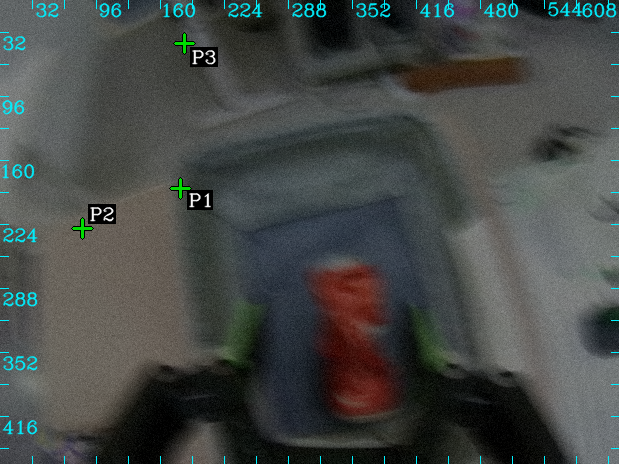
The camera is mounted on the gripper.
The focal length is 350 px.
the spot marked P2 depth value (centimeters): 38.7
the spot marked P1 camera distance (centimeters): 24.6
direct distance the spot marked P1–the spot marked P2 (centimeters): 24.4
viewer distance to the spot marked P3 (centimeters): 177.1
